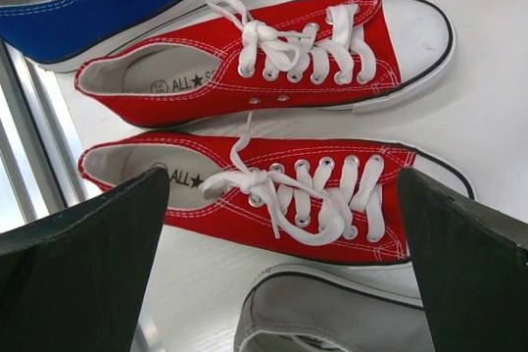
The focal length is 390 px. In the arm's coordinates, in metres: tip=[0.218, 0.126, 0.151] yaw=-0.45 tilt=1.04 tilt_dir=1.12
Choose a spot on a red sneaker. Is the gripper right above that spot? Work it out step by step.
Red sneaker: pixel (367, 50)
Where the gripper would land: (281, 183)
Gap right in the picture ≈ 0.055 m
Gap up in the picture ≈ 0.086 m
Picture right, in the arm's axes = (cos(yaw), sin(yaw)) = (cos(-0.45), sin(-0.45)) = (0.900, -0.435)
Picture up, in the arm's axes = (-sin(yaw), cos(yaw)) = (0.435, 0.900)
Move = gap right × picture right + gap up × picture up = 0.055 × (0.900, -0.435) + 0.086 × (0.435, 0.900) = (0.087, 0.053) m
New position = tip + move = (0.218, 0.126) + (0.087, 0.053) = (0.305, 0.179) m
Length of the move = √(0.087² + 0.053²) = 0.102 m
Lined up (within 0.02 m)? 0.102 ≥ 0.02, so no
